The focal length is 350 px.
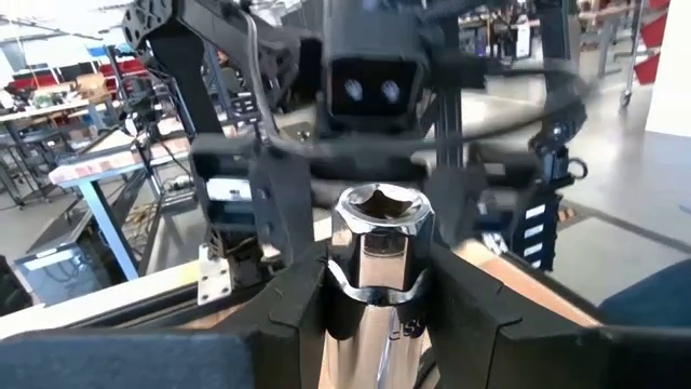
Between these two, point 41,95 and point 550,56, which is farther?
point 41,95

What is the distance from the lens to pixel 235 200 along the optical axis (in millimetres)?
192

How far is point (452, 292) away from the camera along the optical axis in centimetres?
7.7

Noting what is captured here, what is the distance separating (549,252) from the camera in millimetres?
722

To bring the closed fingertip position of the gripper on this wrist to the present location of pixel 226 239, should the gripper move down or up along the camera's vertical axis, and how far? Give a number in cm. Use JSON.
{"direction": "down", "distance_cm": 4.1}

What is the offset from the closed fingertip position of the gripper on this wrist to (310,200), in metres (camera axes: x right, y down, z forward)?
(-0.029, -0.018, 0.064)

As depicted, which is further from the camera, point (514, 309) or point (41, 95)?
point (41, 95)

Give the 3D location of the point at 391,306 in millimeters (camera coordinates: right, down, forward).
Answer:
(10, 26, 82)

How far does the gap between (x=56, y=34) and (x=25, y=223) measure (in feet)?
7.311

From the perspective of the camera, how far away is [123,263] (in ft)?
5.716

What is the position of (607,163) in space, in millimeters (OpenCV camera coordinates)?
(1897, -248, 2534)

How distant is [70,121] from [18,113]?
1.658 ft

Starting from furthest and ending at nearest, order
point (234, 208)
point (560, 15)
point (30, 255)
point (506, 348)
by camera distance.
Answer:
1. point (30, 255)
2. point (560, 15)
3. point (234, 208)
4. point (506, 348)

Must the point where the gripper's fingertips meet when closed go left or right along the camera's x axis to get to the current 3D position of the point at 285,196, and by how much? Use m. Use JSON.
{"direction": "left", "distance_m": 0.041}

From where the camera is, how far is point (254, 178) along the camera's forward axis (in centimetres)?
17.5

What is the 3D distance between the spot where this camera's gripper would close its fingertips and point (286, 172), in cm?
8.3

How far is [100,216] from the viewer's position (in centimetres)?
162.1

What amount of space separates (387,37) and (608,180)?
2.739 metres

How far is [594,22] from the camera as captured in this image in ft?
13.554

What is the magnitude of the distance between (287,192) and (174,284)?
1.746 feet

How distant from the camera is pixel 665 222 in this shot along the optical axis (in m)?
1.808

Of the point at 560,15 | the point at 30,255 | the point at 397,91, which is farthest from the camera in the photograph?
the point at 30,255

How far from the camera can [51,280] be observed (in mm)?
1625

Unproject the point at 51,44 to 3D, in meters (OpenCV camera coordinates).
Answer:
(-3.416, -1.757, 3.986)

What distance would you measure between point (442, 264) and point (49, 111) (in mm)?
5276

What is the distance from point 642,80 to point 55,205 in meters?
6.509

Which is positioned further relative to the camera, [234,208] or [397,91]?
[234,208]
